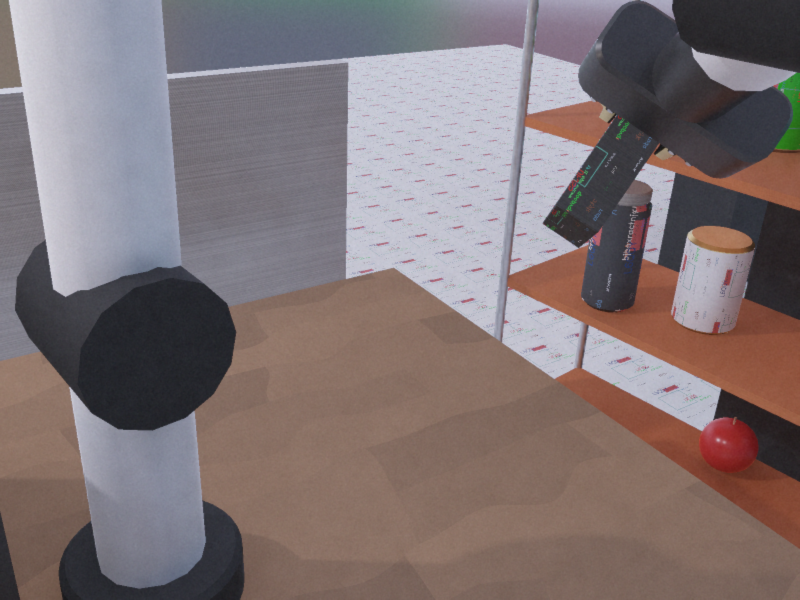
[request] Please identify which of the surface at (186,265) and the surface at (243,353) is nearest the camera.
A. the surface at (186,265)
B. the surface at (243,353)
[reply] B. the surface at (243,353)
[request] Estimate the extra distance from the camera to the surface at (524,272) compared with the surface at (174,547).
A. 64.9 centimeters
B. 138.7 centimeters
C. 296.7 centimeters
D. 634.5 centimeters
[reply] A. 64.9 centimeters
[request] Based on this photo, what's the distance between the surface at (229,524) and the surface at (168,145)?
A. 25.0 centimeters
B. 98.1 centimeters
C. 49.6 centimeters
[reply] A. 25.0 centimeters
